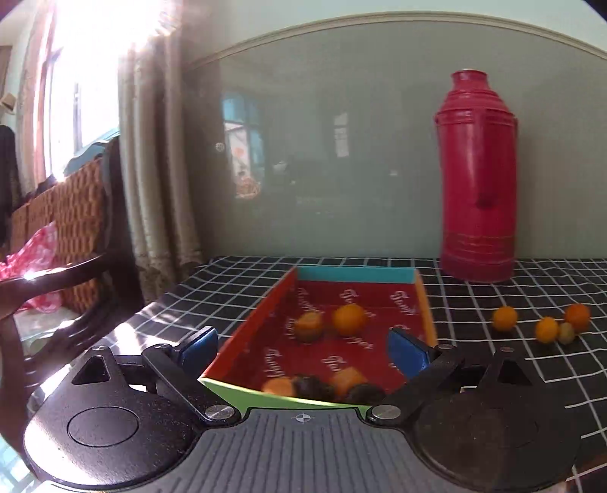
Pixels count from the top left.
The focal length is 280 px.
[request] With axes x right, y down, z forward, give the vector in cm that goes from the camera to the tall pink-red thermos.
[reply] [25.4, -11.8, 34.9]
